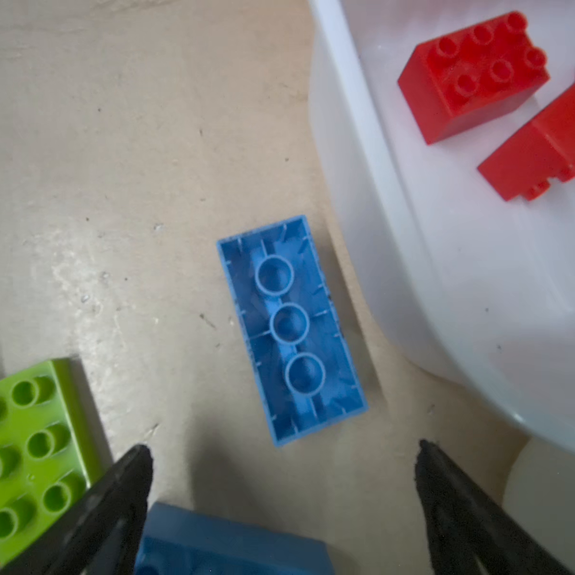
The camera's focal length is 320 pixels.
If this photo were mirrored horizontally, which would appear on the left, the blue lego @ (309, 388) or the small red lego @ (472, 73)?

the small red lego

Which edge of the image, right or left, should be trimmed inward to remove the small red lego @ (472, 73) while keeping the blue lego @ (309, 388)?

right

